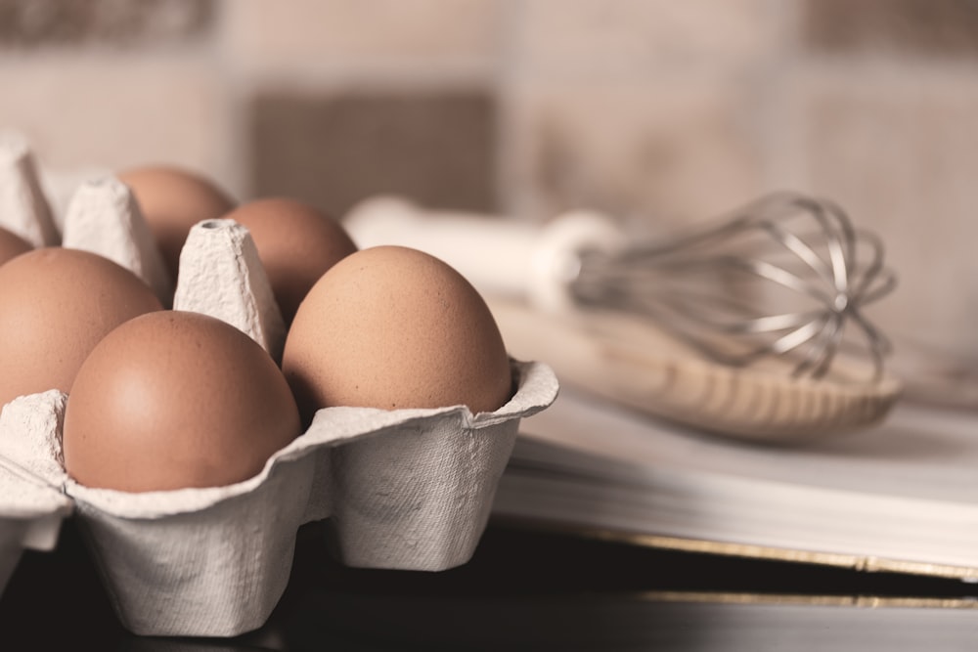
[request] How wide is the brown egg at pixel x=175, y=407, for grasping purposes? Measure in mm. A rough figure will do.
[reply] 45 mm
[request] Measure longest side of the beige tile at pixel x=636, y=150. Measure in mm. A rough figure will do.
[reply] 100 mm
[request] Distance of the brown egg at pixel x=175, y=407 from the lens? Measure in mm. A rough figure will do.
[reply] 316 mm
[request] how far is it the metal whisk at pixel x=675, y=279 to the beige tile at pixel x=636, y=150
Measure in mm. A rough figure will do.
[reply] 103 mm
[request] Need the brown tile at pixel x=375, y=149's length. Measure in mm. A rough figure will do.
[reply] 98 mm
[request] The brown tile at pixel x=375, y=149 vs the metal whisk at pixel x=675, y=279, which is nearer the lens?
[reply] the metal whisk
